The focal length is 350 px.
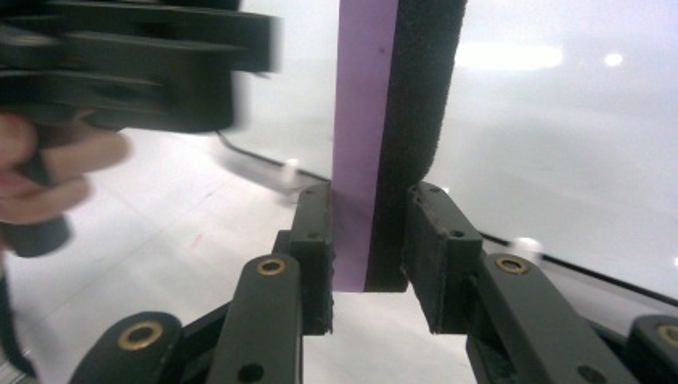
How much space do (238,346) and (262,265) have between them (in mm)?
21

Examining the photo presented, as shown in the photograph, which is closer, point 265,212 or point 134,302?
point 134,302

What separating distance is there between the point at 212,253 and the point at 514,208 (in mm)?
203

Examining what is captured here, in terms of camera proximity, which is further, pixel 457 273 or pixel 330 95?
pixel 330 95

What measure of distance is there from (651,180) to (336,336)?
0.164 meters

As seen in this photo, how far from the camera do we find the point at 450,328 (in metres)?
0.081

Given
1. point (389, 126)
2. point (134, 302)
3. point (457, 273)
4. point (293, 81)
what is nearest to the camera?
point (457, 273)

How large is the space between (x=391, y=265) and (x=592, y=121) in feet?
0.396

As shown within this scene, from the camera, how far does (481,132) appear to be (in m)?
0.190

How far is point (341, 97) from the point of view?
9.5 centimetres

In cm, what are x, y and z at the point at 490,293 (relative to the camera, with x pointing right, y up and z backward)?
(3.0, -2.0, -6.9)

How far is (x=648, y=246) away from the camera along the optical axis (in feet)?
0.487

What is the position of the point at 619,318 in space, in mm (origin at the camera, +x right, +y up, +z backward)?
(136, -62, -169)

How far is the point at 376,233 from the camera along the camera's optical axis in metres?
0.117

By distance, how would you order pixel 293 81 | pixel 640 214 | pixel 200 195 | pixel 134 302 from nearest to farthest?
pixel 640 214
pixel 134 302
pixel 293 81
pixel 200 195

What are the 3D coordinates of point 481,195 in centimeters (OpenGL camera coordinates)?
(7.7, -0.2, -18.9)

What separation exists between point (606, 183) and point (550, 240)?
0.115 ft

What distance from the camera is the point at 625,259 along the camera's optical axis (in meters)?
0.153

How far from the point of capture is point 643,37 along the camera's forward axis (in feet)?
0.493

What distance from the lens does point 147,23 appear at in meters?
0.142

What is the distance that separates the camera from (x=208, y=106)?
9.4 centimetres

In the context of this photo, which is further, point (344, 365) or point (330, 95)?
point (330, 95)

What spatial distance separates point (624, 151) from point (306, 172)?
0.188 metres
